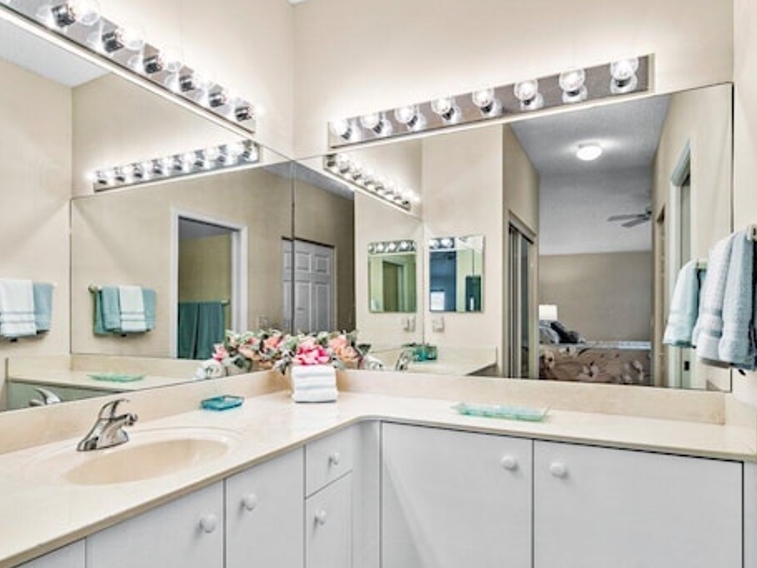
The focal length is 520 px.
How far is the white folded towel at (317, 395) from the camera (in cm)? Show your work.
Edges: (291, 396), (338, 396)
Actual size ≈ 19.1 cm
Size in pixels = 338 - 291 = 47 px
Distance from the camera = focal length · actual size / size in pixels = 520 · 19.1 / 47 = 211.3 cm
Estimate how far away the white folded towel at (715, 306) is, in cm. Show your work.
Edges: (724, 238), (709, 363)
Actual size ≈ 30.8 cm
Size in pixels = √((724 - 709)² + (363 - 238)²) = 126 px
Distance from the camera = focal length · actual size / size in pixels = 520 · 30.8 / 126 = 127.1 cm
